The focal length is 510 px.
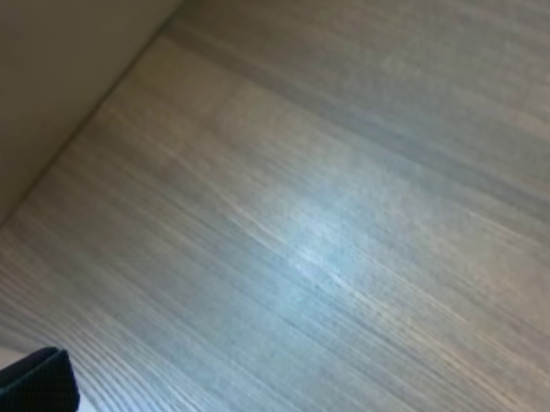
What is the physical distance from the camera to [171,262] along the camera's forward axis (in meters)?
0.413

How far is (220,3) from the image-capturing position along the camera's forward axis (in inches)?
18.85

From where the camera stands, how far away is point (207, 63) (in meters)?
0.461

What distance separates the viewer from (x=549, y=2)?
38.5 cm

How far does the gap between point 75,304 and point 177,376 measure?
108 millimetres

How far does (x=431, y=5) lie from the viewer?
0.415 meters

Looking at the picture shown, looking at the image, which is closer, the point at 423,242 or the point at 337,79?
the point at 423,242

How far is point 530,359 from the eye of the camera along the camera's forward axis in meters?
0.318

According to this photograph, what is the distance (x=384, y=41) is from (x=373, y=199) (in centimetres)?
14.0

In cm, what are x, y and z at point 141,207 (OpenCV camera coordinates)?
(-11.0, 0.1, 43.6)

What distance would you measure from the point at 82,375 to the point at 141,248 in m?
0.105

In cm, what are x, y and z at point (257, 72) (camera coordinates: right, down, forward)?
(-1.4, -11.6, 44.4)

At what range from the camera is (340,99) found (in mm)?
413

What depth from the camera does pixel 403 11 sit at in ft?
1.379

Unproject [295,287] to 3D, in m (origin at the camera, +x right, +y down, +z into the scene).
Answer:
(0.016, 0.060, 0.378)

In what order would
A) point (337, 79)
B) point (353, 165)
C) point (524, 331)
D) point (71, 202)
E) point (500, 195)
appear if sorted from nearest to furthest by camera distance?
point (524, 331)
point (500, 195)
point (353, 165)
point (337, 79)
point (71, 202)

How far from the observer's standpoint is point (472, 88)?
38.3cm

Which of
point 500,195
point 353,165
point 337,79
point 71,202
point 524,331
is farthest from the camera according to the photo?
point 71,202

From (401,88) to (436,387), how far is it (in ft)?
0.741

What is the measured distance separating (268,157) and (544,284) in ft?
0.740

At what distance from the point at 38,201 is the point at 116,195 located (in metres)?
0.077

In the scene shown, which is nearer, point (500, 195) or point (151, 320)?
point (500, 195)
